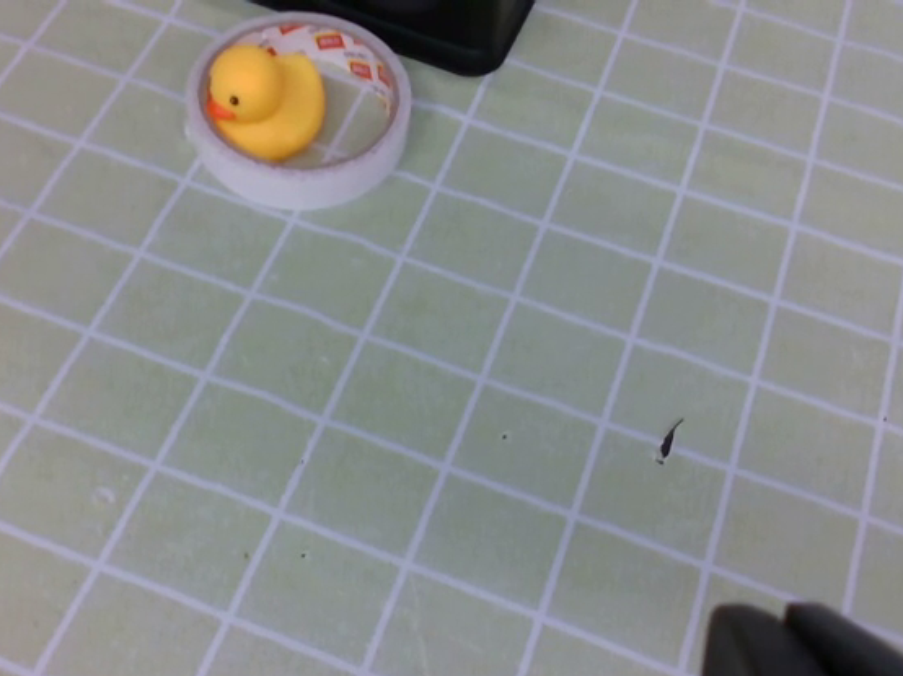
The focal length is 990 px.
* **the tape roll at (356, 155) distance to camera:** 40.0 cm
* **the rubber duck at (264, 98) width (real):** 5.0 cm
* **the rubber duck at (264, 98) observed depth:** 39.0 cm
